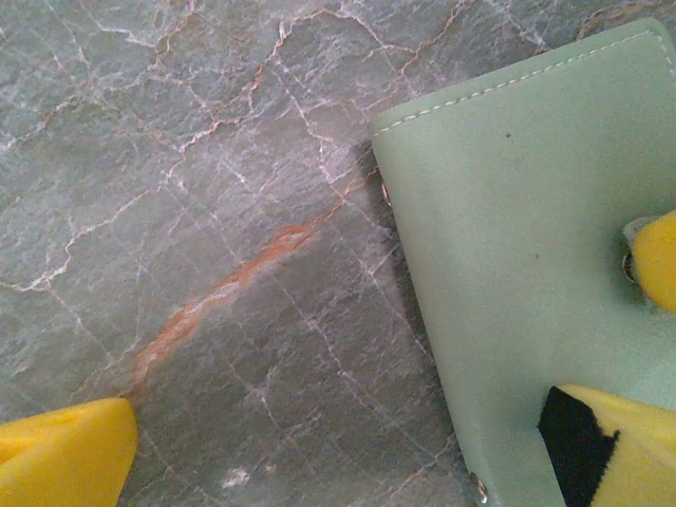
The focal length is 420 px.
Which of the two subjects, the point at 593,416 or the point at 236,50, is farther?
the point at 236,50

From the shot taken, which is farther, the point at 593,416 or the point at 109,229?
the point at 109,229

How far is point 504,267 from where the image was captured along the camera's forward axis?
8.8 cm

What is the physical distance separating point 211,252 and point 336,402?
0.156 ft

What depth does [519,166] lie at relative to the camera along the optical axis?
0.088 m

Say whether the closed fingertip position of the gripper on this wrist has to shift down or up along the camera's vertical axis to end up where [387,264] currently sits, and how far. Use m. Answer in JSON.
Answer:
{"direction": "up", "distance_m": 0.032}

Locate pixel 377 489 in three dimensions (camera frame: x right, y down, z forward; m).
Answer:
(0.011, 0.059, 0.104)

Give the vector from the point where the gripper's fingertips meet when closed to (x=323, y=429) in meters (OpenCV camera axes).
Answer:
(-0.003, 0.008, 0.009)

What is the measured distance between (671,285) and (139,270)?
0.363 ft

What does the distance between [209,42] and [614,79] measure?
9.3 cm

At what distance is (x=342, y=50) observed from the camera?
10.0cm

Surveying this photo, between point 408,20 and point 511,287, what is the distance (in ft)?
0.226

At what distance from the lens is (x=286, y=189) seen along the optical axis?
0.328 ft

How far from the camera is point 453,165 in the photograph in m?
0.086

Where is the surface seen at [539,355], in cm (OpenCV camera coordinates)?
(4.6, 2.2, 9.2)

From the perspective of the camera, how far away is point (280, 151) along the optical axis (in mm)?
100

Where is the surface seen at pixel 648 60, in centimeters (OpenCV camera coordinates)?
(7.1, -4.4, 9.3)

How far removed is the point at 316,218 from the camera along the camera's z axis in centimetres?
10.1

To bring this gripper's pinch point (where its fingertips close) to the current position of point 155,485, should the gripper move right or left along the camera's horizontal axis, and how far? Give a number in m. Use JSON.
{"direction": "left", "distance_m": 0.044}

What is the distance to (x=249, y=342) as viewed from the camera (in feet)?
0.329

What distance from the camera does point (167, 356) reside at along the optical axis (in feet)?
0.323

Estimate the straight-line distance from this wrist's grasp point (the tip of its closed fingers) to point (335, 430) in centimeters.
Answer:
1.3

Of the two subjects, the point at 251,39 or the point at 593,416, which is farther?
the point at 251,39

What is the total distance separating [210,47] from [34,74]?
41 millimetres
